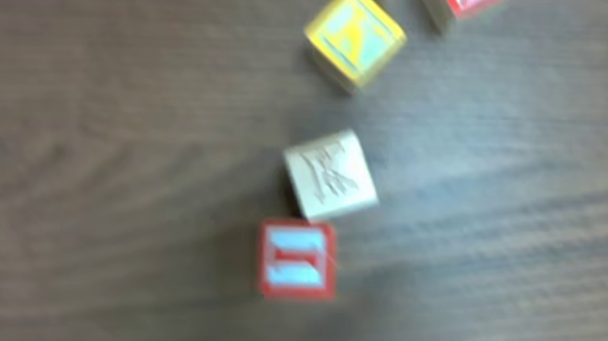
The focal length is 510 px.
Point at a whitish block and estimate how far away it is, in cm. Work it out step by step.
Location: (327, 164)
Edges: (318, 140), (342, 214)
Span in pixels = √((342 - 318)² + (214 - 140)²) = 78 px
Real span ≈ 3.2 cm
Distance from the camera = focal length · real span / span in pixels = 510 · 3.2 / 78 = 20.9 cm
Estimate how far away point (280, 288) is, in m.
0.203
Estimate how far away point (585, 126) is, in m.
0.240
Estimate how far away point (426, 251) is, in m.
0.237
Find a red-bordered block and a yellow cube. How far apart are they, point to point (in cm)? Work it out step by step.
Red-bordered block: at (296, 242), depth ≈ 20.3 cm
Yellow cube: at (355, 36), depth ≈ 20.4 cm
Gap across the image ≈ 8.6 cm
Depth gap = 20.4 - 20.3 = 0.1 cm
Straight-line distance = √(gap across the image² + depth gap²) = √(8.6² + 0.1²) = 8.6 cm
